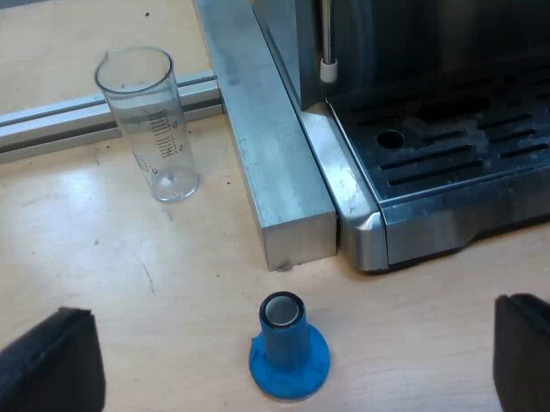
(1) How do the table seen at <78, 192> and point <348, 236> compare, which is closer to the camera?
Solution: point <348, 236>
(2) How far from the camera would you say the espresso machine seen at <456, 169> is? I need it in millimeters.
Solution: 366 millimeters
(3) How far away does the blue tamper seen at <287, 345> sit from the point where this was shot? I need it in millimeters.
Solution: 301 millimeters
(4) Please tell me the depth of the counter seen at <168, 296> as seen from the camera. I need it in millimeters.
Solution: 389 millimeters
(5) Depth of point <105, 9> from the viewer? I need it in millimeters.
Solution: 655 millimeters
